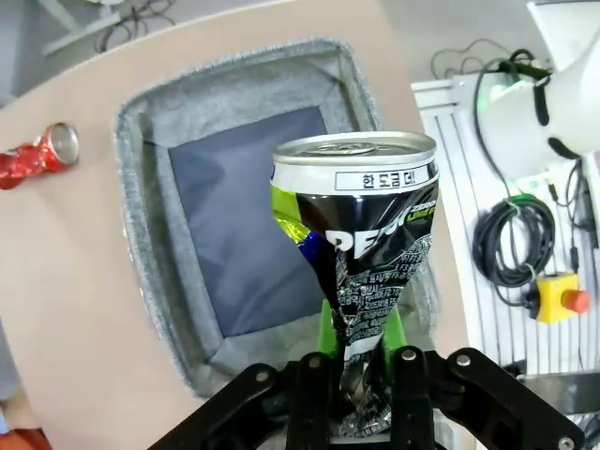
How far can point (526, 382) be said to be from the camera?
0.409m

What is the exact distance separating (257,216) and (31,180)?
303mm

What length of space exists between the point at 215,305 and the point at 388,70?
1.029 feet

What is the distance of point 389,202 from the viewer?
0.083m

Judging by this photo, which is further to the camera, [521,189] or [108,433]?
[521,189]

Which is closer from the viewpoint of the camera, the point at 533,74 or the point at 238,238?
the point at 238,238

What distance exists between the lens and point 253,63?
0.881 feet

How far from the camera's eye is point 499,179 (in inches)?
18.51

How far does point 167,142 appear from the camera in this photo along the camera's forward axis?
316 mm

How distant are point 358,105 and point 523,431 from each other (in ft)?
0.920

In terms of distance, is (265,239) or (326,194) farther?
(265,239)

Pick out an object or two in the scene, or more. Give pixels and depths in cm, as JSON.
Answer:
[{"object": "black can", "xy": [361, 216], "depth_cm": 8.4}]

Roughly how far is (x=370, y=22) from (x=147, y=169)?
297mm

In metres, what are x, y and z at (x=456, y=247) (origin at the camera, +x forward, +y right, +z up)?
(0.484, 0.239, -0.026)

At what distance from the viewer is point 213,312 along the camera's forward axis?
0.326 meters

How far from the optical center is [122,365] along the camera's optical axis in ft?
1.097

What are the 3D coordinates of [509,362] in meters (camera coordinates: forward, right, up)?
(0.484, 0.365, -0.231)

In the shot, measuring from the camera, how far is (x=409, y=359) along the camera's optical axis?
99 millimetres
